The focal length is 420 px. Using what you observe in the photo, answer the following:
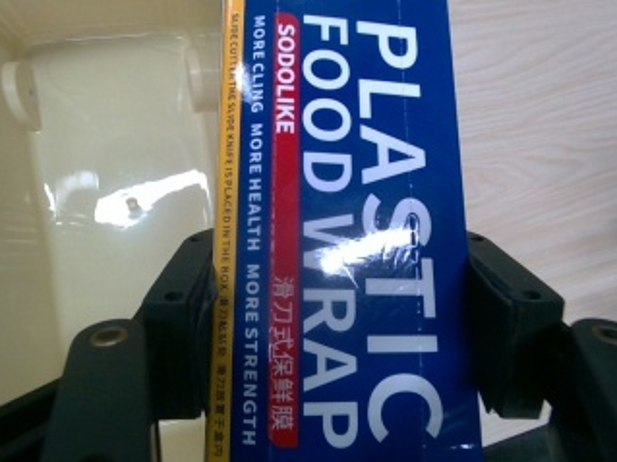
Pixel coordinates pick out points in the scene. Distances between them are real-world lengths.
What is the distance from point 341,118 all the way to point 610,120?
481 mm

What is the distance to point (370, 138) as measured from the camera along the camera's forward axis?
0.321ft

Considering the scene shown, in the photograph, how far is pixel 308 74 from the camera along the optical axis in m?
0.100

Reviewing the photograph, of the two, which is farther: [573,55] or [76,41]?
[573,55]

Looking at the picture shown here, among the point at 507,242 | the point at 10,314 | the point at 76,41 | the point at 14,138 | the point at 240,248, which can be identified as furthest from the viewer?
the point at 507,242

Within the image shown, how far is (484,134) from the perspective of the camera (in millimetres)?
418

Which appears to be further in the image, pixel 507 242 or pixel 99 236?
pixel 507 242

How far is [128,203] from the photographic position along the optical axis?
342 millimetres

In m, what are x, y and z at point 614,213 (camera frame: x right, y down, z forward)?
(0.319, -0.018, 0.450)

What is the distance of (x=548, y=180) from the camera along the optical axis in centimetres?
43.3

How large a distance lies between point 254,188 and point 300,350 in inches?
1.40

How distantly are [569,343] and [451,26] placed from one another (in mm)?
420

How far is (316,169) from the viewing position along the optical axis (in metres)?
0.094

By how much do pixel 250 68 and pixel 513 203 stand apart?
1.281 ft

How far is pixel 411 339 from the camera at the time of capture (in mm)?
88

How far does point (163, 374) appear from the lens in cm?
7.3

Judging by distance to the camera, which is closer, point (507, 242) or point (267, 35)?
point (267, 35)

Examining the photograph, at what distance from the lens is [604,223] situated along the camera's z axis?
44.7 cm

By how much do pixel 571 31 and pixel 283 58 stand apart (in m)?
0.476

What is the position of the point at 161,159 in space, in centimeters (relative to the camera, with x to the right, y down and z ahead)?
(-12.4, -6.0, 34.9)

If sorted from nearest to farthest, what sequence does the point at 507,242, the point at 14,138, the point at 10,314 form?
the point at 10,314, the point at 14,138, the point at 507,242

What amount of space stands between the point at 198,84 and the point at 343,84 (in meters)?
0.287

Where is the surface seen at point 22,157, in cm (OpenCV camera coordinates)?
(-22.1, -5.7, 31.3)
